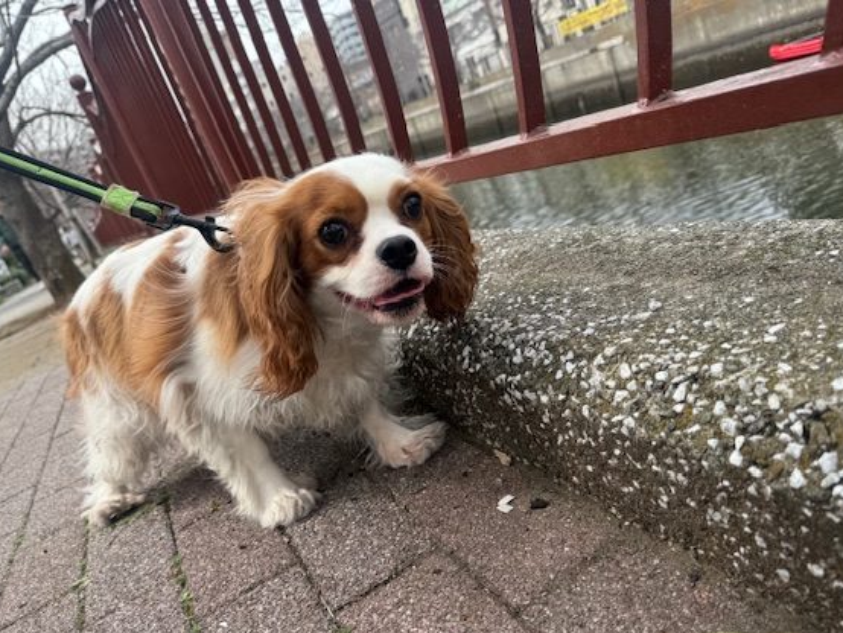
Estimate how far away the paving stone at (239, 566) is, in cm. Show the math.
Opposite edges: (183, 573), (285, 541)
Actual size ≈ 8.0 cm
Size in the image = sqrt((285 - 183)^2 + (573 - 541)^2) = 107 px
Focal length ≈ 750 px
Depth = focal length * actual size / size in the image = 750 * 8.0 / 107 = 56.1 cm
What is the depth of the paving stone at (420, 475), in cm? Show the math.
Opposite edges: (387, 487), (469, 446)
Actual size ≈ 7.2 cm
Size in the image = sqrt((469 - 387)^2 + (487 - 446)^2) = 92 px
Depth = focal length * actual size / size in the image = 750 * 7.2 / 92 = 58.7 cm
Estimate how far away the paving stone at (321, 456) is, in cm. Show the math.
Opposite edges: (269, 445), (362, 449)
Actual size ≈ 8.8 cm
Size in the image = sqrt((362 - 269)^2 + (449 - 445)^2) = 93 px
Depth = focal length * actual size / size in the image = 750 * 8.8 / 93 = 71.0 cm
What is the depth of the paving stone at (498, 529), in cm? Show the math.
Opposite edges: (439, 456), (569, 572)
Actual size ≈ 11.2 cm
Size in the image = sqrt((569 - 439)^2 + (572 - 456)^2) = 174 px
Depth = focal length * actual size / size in the image = 750 * 11.2 / 174 = 48.3 cm
